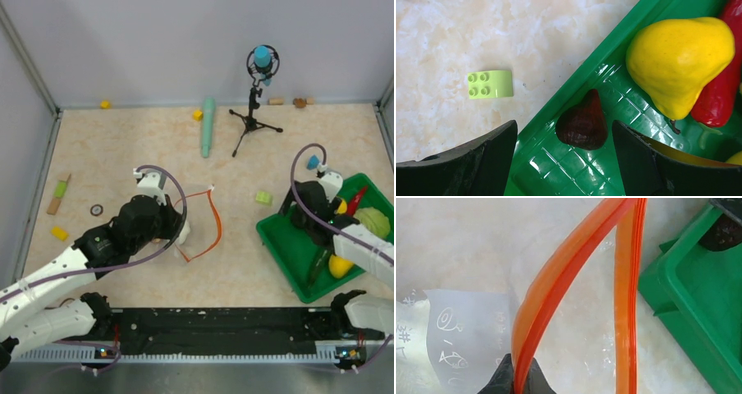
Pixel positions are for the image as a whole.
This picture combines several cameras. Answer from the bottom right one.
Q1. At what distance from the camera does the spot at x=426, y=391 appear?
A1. Approx. 261 millimetres.

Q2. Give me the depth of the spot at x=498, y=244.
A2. Approx. 325 millimetres.

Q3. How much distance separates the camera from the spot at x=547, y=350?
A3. Approx. 332 millimetres.

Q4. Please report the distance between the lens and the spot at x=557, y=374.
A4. Approx. 333 millimetres.

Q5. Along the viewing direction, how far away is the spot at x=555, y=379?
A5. Approx. 331 millimetres.

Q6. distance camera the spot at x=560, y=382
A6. Approx. 333 millimetres.

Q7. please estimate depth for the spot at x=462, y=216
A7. Approx. 313 millimetres.

